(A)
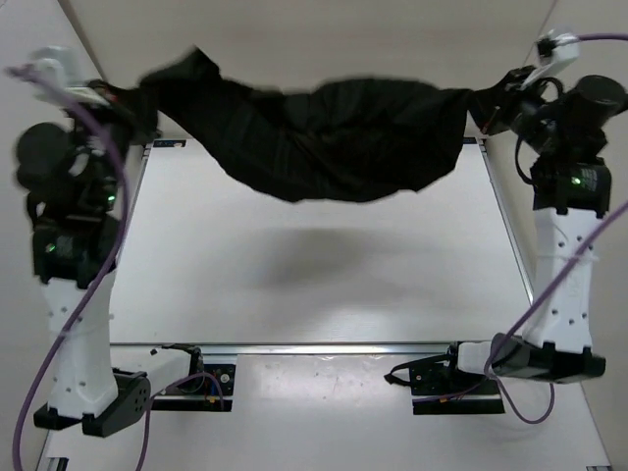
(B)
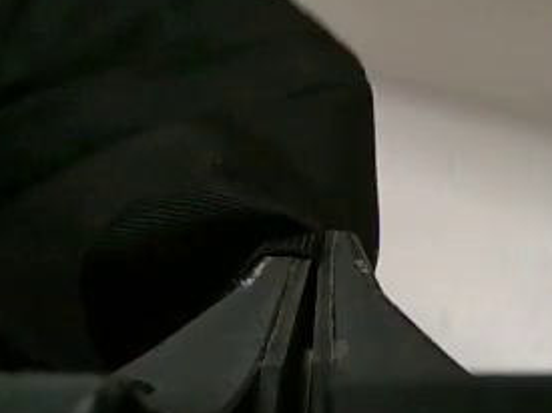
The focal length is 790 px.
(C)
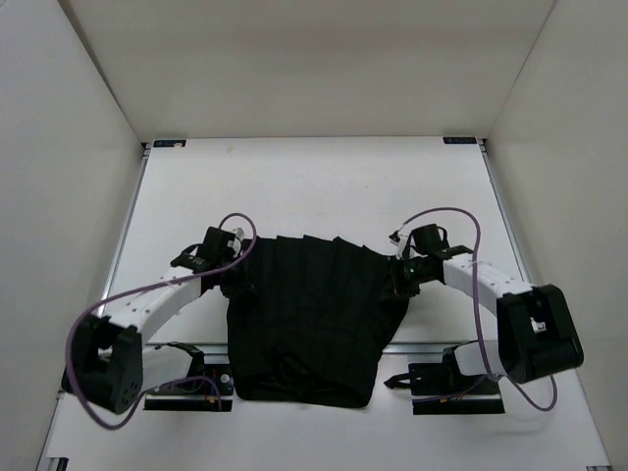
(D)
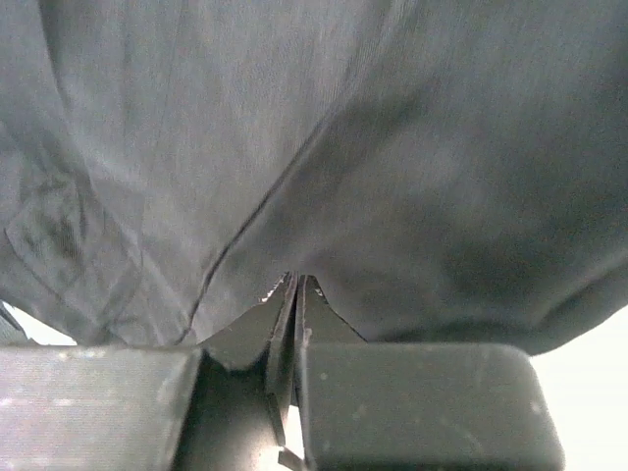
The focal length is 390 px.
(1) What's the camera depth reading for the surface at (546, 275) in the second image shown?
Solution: 26 in
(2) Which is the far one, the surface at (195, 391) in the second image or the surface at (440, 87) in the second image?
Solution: The surface at (440, 87) in the second image
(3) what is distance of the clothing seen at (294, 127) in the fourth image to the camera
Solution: 6 in
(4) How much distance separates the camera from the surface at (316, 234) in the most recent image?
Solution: 7 in
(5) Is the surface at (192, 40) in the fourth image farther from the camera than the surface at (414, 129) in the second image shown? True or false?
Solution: False
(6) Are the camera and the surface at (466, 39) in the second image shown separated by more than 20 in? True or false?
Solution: True
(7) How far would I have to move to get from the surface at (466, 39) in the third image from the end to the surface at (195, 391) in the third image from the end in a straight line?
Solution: 25 in
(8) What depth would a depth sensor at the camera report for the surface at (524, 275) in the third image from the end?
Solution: 26 in
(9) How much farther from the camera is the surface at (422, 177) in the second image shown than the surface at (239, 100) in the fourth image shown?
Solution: 24 in
